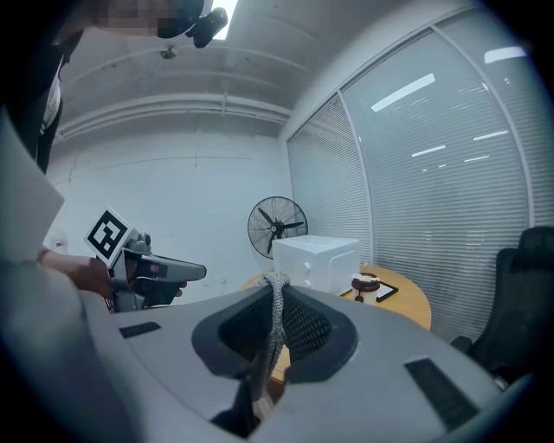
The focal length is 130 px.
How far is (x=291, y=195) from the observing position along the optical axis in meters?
1.895

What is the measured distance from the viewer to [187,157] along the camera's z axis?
1.488 metres

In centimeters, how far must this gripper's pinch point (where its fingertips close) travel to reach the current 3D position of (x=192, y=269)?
14.7

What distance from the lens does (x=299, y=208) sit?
1463 mm

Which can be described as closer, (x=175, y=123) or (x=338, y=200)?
(x=338, y=200)

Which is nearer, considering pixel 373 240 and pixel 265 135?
pixel 373 240

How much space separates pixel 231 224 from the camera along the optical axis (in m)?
1.723

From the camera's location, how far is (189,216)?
1.500 meters

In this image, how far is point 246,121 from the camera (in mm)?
1835

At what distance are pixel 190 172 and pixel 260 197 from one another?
1042mm

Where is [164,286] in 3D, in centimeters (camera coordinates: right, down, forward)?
(-18.7, 10.9, 16.3)

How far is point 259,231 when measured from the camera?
5.335 ft

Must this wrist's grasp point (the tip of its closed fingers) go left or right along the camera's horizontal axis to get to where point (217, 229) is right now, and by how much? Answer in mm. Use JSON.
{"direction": "left", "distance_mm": 792}

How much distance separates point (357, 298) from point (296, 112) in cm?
213.4

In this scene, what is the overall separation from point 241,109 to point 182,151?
1015 mm

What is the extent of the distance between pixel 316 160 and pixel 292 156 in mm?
544

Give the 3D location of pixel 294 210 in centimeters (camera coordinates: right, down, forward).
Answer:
(19.3, -11.7, 149.0)

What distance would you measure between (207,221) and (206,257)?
1.543 ft

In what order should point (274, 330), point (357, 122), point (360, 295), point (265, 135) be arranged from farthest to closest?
point (265, 135) > point (357, 122) > point (360, 295) > point (274, 330)

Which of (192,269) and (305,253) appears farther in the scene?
(305,253)

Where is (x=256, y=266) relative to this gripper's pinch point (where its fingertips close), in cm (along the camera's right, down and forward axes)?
(-30.4, 62.3, 173.8)

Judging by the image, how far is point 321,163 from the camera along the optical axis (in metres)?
1.312

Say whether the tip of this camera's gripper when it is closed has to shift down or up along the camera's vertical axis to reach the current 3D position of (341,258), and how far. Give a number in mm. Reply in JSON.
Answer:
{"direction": "down", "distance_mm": 110}

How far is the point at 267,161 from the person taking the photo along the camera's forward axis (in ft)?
6.411

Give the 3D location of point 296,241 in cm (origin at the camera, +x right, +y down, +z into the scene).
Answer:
(10.4, 11.7, 72.1)

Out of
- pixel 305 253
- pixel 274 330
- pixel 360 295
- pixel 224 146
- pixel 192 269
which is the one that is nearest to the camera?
pixel 274 330

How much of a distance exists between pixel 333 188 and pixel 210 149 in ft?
5.629
